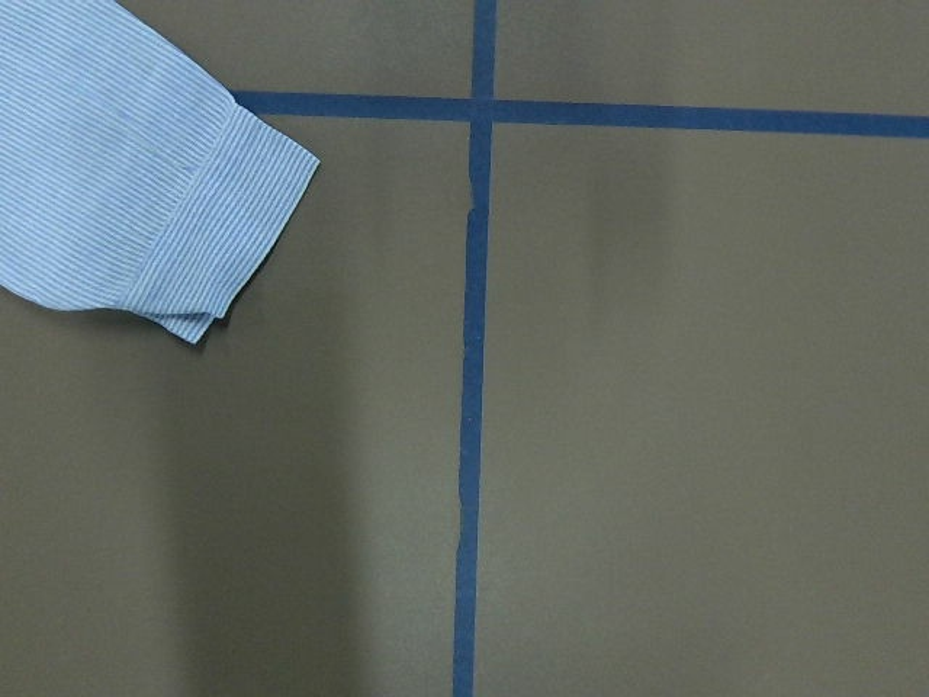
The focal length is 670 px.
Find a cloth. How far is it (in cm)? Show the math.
Position in the image: (150, 195)
Edges: (18, 292), (183, 55)
Size in pixels = sqrt((183 - 18)**2 + (292 - 55)**2) = 289 px
Real size ~ 12.7 cm
Depth = focal length * real size / size in pixels = 670 * 12.7 / 289 = 29.4 cm
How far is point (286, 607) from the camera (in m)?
0.32
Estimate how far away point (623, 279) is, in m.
0.31
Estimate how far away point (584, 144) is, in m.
0.31
